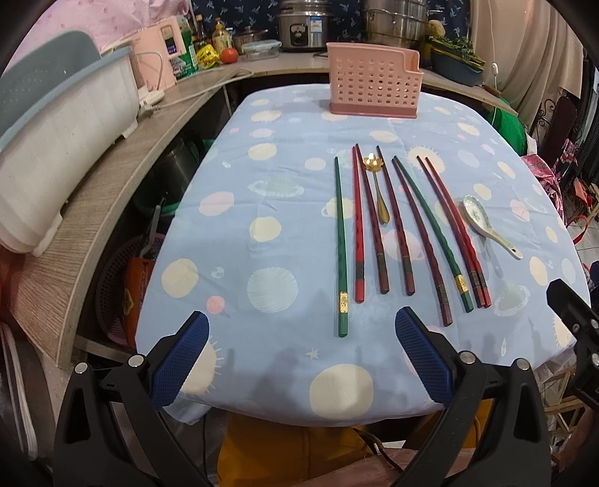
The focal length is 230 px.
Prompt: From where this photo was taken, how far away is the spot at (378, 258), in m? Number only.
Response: 0.214

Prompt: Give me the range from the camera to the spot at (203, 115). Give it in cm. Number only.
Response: 61.6

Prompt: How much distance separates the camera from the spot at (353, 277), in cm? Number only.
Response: 21.1

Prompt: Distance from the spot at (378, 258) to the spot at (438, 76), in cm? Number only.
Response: 86.4

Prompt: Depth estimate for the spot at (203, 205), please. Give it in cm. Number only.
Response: 27.9

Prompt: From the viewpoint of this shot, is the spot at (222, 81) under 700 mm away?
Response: Yes.

